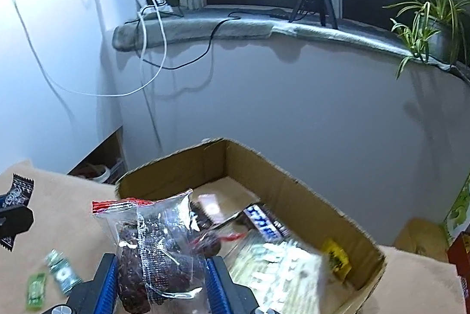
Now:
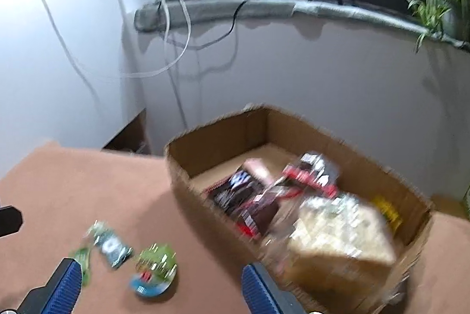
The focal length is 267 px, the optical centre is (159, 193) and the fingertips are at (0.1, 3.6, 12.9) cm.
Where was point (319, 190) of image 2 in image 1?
[264, 233]
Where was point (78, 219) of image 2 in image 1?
[40, 244]
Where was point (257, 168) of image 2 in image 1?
[208, 204]
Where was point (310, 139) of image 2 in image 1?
[266, 176]
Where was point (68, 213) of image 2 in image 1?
[33, 236]
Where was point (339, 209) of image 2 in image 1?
[280, 257]
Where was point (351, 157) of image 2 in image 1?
[305, 198]
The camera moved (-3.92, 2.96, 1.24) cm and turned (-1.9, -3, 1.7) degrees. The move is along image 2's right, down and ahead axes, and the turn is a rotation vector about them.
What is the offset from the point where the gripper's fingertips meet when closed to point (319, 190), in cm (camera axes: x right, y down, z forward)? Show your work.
Same point in image 1: (264, 233)
Lens distortion: too large to triangulate
Depth by eye ~ 20.8 cm
Right of the camera ~ 14.3 cm
Down from the camera ~ -0.3 cm
From the fingertips = (right, down, depth) - fingertips = (14.3, -0.3, 20.8) - (0.1, 3.6, 12.9) = (14.2, -3.9, 7.9) cm
Between the fingers? no
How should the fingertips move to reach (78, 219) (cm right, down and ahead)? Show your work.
Same point in image 1: (40, 244)
Lens distortion: too large to triangulate
Depth by eye ~ 32.0 cm
Right of the camera ~ -10.1 cm
Down from the camera ~ 3.2 cm
From the fingertips = (right, down, depth) - fingertips = (-10.1, 3.2, 32.0) - (0.1, 3.6, 12.9) = (-10.2, -0.4, 19.1) cm
Between the fingers? no
